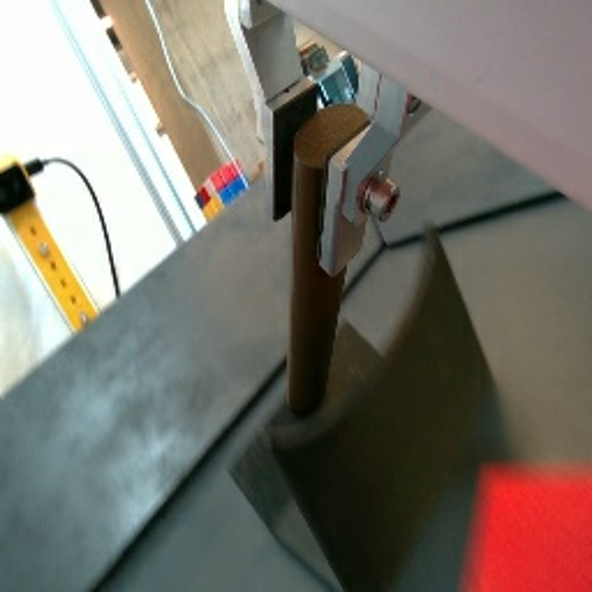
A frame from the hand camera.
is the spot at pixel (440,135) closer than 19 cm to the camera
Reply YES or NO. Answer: NO
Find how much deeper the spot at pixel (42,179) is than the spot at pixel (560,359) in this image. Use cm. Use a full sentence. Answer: Behind the spot at pixel (560,359), at a greater camera distance, sits the spot at pixel (42,179), by 31 cm.
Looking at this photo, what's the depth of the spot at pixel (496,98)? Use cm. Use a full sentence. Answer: Relative to the camera, the spot at pixel (496,98) sits at a depth of 6 cm.
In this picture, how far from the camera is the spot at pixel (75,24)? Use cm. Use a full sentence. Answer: The spot at pixel (75,24) has a depth from the camera of 50 cm.
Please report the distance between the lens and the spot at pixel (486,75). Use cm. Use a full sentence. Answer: The camera is separated from the spot at pixel (486,75) by 6 cm.
